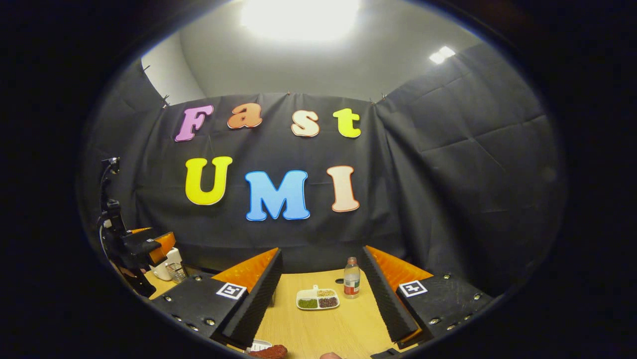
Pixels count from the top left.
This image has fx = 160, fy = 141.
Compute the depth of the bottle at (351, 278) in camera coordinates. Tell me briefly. Approximately 44.3 cm.
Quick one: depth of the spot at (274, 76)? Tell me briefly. 159.5 cm from the camera.
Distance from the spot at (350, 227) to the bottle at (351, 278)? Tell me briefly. I get 40.4 cm.
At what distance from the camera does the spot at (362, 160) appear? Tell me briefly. It's about 94.0 cm away.
